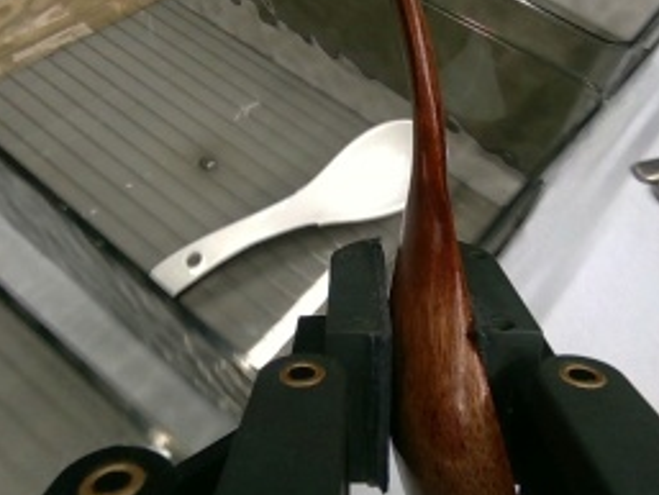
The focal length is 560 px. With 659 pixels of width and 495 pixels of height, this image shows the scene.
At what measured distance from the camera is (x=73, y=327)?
209 mm

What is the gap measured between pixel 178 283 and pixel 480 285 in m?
0.15

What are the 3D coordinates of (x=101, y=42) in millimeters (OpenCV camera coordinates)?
(-119, -108, 298)

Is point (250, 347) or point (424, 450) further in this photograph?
point (250, 347)

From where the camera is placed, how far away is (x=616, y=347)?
0.22 m

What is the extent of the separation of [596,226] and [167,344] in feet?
0.64

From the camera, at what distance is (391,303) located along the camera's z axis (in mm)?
86

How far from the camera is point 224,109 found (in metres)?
0.28

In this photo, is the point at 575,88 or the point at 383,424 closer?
the point at 383,424

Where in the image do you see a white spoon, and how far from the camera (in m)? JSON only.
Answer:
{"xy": [311, 206], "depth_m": 0.229}

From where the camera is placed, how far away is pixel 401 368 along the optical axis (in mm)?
78

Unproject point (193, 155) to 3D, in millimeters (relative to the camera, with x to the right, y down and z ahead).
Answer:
(-62, -43, 260)

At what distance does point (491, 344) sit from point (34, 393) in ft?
0.57

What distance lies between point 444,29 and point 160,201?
143 mm

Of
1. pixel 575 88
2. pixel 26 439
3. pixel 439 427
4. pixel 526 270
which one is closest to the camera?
pixel 439 427

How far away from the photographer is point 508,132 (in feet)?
0.81

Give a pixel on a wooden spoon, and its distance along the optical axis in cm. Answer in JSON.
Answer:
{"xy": [437, 368], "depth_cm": 7.5}

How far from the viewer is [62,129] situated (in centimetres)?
26.3

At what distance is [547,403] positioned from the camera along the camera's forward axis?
0.212 feet
